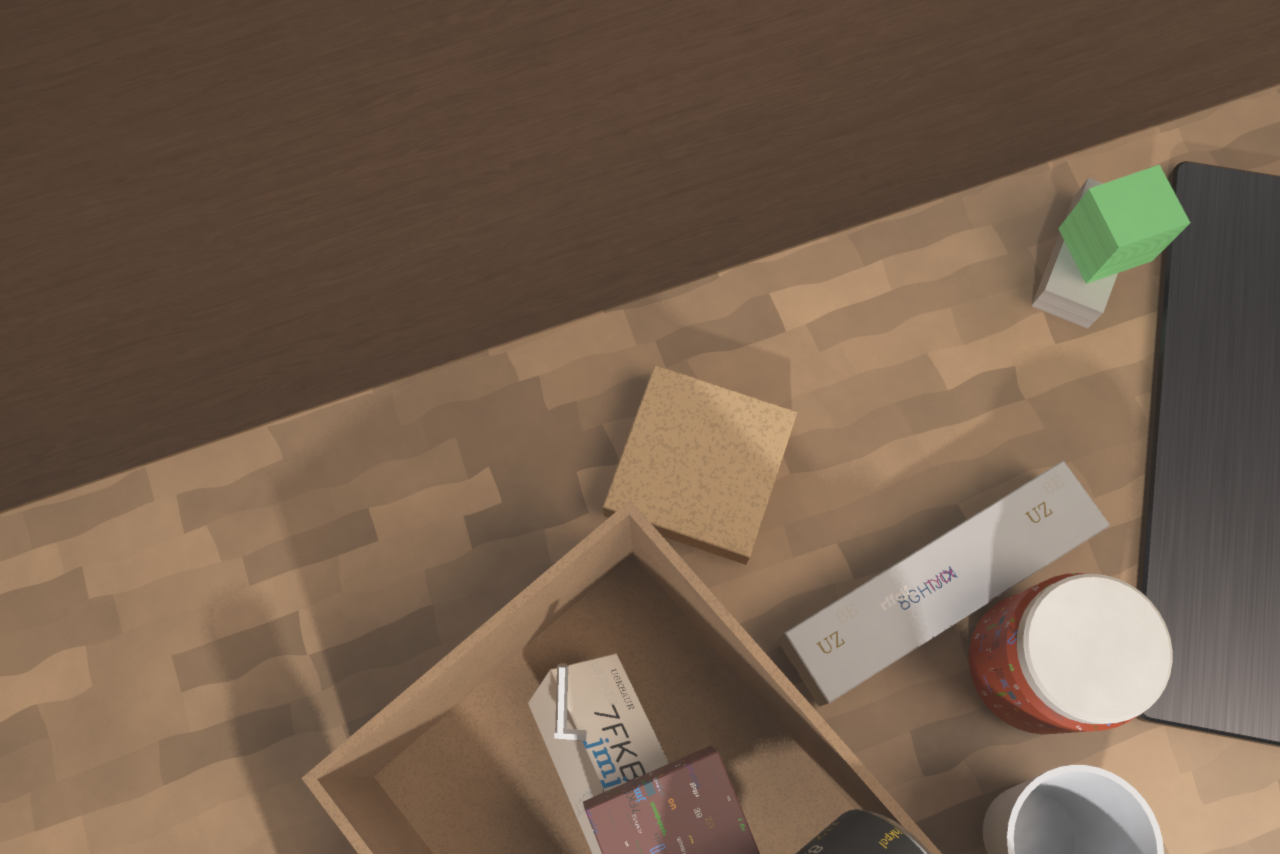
Say which is nearer to the lens: the spot at pixel column 1035, row 369 or the jar at pixel column 1071, row 655. Tell me briefly. The jar at pixel column 1071, row 655, it seems.
Say which is nearer to the lens: the spot at pixel column 1267, row 272 or the hex key at pixel column 562, row 708. Tell me briefly. The hex key at pixel column 562, row 708, it seems.
Say which is nearer to the lens: the spot at pixel column 654, row 802 or the box at pixel column 941, row 583. Tell me briefly. The spot at pixel column 654, row 802, it seems.
